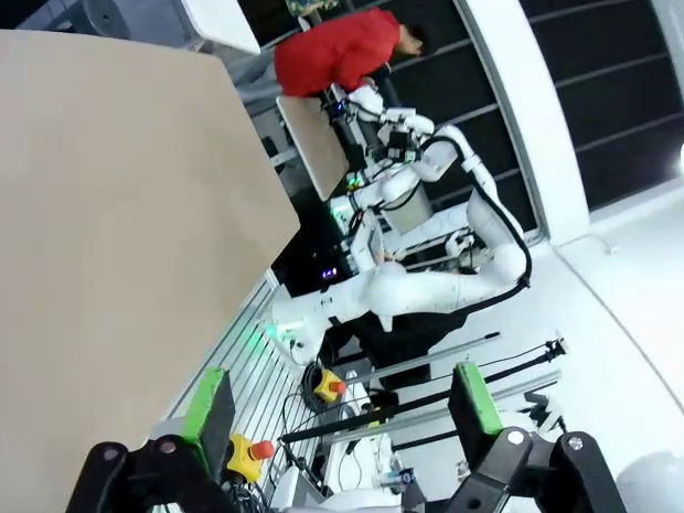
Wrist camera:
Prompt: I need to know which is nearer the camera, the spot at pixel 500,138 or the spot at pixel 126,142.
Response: the spot at pixel 126,142

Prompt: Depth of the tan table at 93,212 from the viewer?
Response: 47.2 cm

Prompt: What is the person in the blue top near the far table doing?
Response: The top is red, not blue; they're leaning over

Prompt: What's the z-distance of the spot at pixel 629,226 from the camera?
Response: 412.1 cm

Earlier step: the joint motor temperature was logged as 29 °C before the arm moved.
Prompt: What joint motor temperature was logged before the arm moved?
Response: The logged joint motor temperature was 29 °C.

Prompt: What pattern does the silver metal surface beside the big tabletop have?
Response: Parallel lines or grooves

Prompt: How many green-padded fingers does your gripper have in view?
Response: Two

